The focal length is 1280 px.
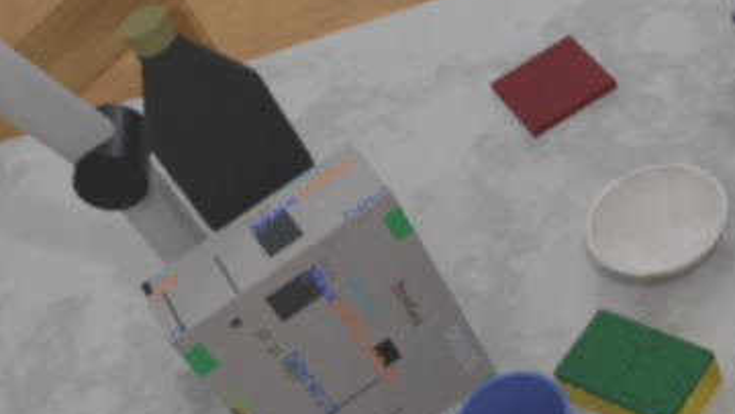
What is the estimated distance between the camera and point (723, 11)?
1.069 m

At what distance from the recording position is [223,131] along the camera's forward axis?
0.824 m

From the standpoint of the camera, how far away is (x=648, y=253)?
922mm

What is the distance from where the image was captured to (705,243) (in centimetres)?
90.2

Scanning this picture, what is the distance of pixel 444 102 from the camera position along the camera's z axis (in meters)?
1.136

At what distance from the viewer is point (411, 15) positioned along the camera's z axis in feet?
4.078

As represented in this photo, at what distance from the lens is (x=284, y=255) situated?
77.7 centimetres

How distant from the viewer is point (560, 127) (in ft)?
3.461
